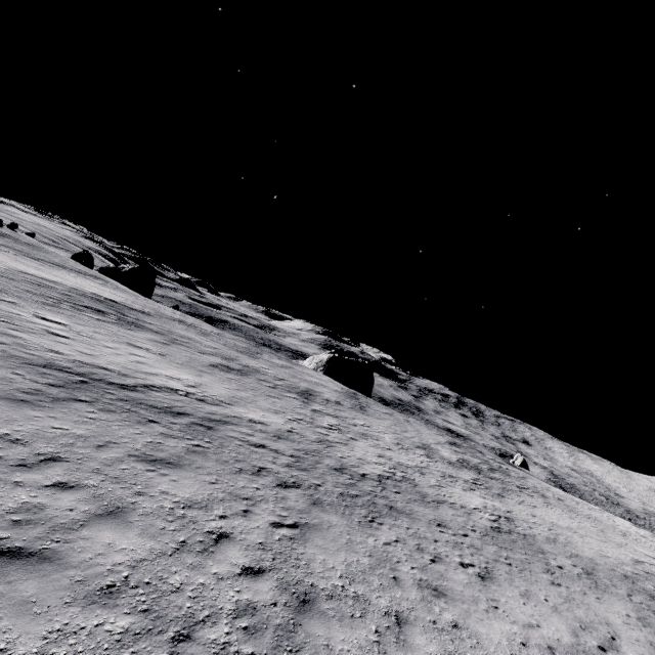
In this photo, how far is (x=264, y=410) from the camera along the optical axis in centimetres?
1894

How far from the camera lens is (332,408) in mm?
29031

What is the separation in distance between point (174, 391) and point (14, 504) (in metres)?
10.0

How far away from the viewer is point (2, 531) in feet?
16.7

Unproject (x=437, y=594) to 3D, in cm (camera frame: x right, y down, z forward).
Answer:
(281, 680, 835)

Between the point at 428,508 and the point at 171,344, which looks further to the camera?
the point at 171,344

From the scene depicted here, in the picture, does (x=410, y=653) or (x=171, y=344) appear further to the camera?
(x=171, y=344)

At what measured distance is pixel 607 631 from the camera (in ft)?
33.3

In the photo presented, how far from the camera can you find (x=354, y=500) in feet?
38.9

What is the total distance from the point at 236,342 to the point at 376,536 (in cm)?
3958

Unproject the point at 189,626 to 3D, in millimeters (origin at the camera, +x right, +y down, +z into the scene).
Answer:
(-2041, 4438, 4855)

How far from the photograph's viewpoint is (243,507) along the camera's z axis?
8.50 meters

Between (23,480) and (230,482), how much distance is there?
4660 millimetres

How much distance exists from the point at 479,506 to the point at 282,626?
16216 millimetres

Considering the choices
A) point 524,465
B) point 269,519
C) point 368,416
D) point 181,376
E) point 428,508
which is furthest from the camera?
point 524,465

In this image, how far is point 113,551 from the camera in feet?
18.3

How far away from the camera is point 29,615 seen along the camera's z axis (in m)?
4.13

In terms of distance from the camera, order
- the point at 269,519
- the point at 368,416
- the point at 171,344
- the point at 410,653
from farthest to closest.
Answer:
1. the point at 368,416
2. the point at 171,344
3. the point at 269,519
4. the point at 410,653

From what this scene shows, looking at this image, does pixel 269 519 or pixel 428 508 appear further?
pixel 428 508

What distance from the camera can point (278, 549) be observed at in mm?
7465

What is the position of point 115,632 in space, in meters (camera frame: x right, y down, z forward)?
(-2.82, 4.06, 4.36)

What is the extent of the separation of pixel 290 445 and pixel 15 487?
10.00 m

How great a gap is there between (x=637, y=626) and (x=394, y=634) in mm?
11511
